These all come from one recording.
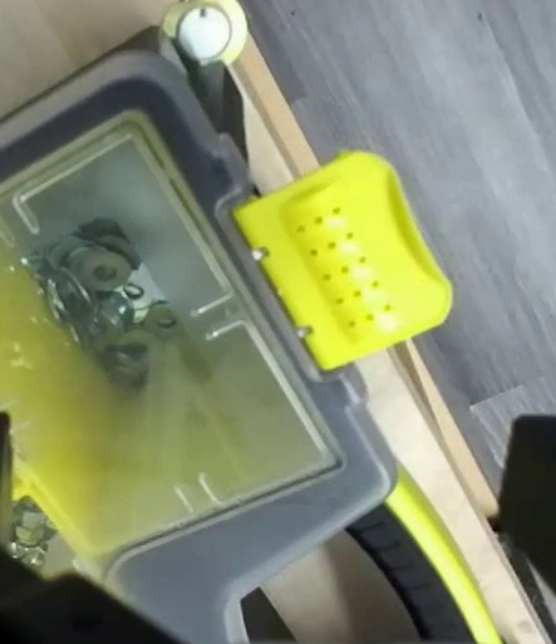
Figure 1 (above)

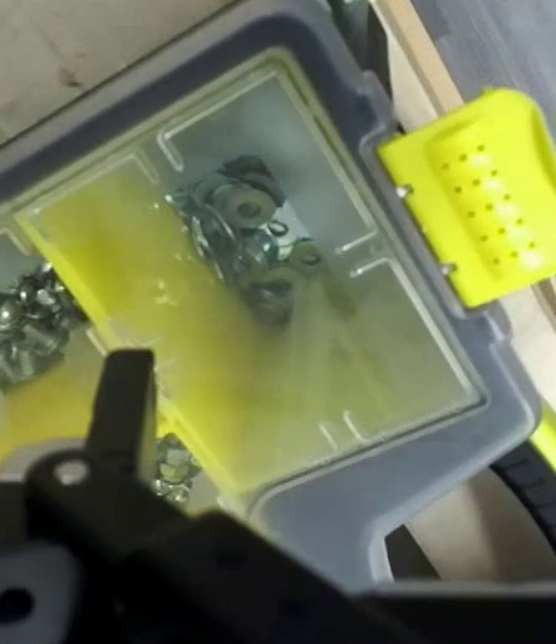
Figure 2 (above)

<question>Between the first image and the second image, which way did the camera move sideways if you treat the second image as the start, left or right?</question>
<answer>right</answer>
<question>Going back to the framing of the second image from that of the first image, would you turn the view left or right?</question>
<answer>left</answer>
